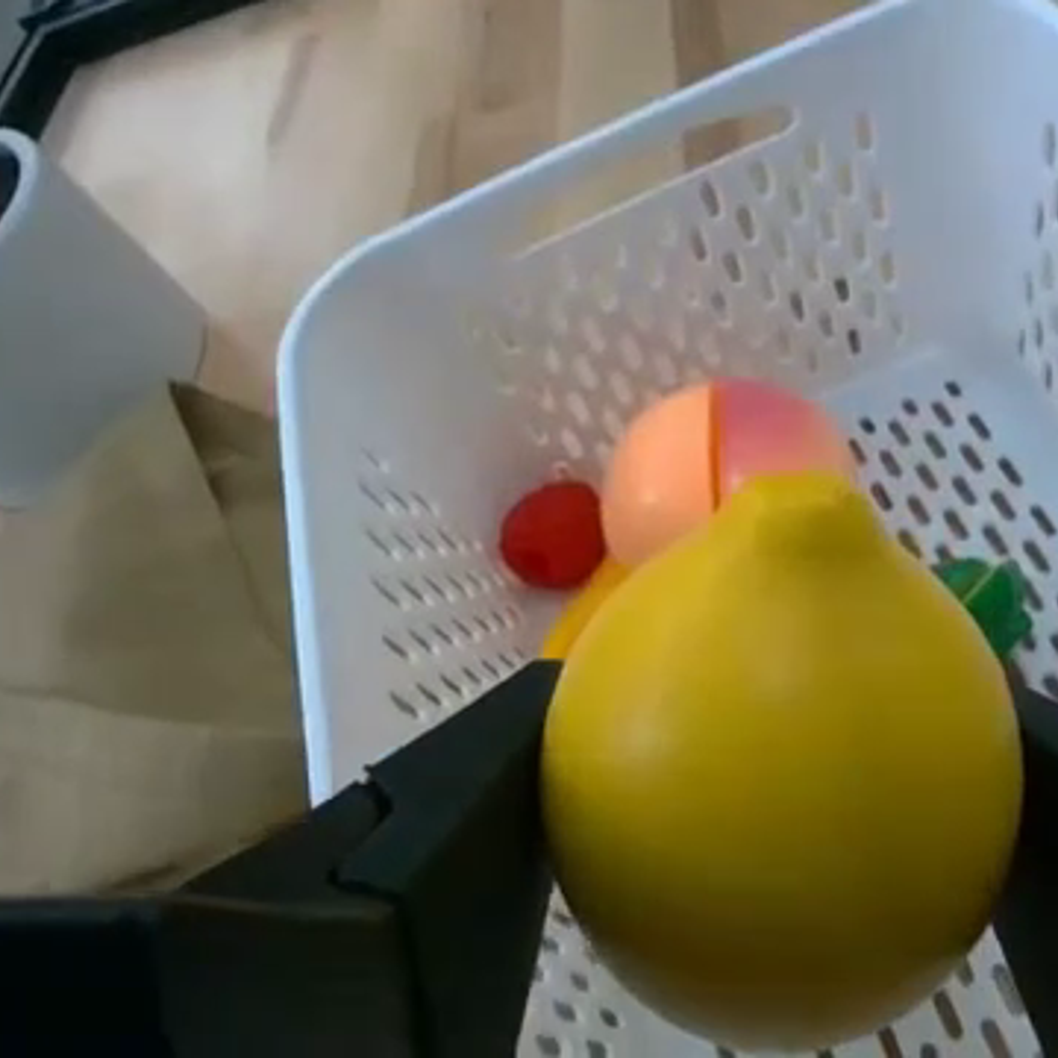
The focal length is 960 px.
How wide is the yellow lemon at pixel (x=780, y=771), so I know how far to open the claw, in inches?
1.7 in
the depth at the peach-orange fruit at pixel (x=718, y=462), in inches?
7.7 in
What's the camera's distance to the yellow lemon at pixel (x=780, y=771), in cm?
7.2 cm
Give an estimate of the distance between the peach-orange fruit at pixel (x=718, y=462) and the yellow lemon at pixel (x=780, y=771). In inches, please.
5.1 in
